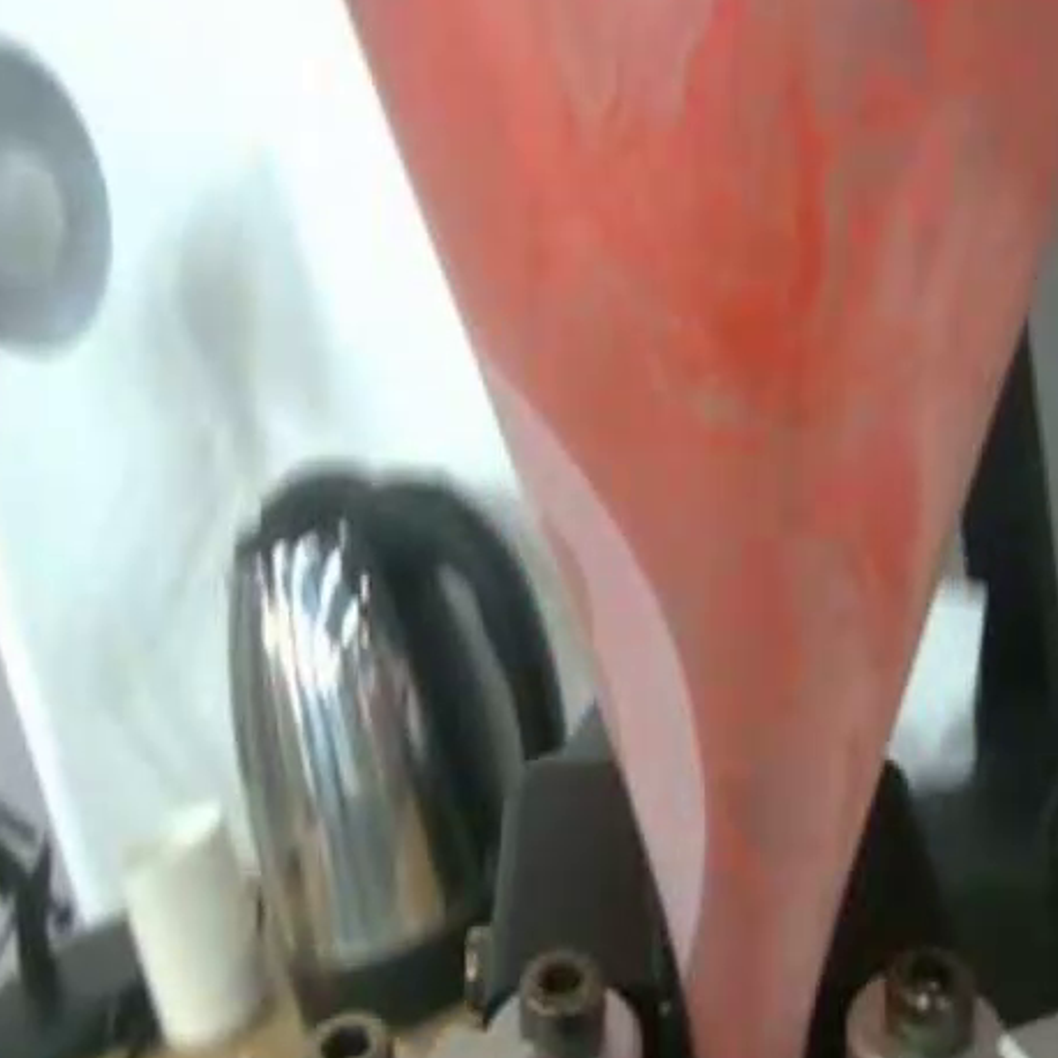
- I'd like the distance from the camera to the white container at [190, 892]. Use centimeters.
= 67.5
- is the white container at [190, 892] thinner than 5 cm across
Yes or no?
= No.
